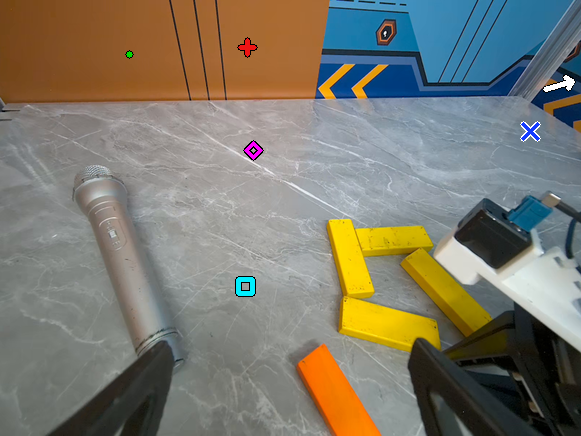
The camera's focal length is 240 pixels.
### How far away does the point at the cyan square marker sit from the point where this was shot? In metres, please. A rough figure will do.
0.26 m

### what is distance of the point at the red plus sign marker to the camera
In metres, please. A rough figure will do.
0.47 m

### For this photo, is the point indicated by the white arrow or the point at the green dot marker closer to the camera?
the point at the green dot marker

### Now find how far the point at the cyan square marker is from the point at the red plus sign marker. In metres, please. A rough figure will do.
0.43 m

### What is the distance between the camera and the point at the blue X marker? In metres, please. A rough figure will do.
0.52 m

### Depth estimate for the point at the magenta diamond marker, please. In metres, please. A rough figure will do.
0.40 m

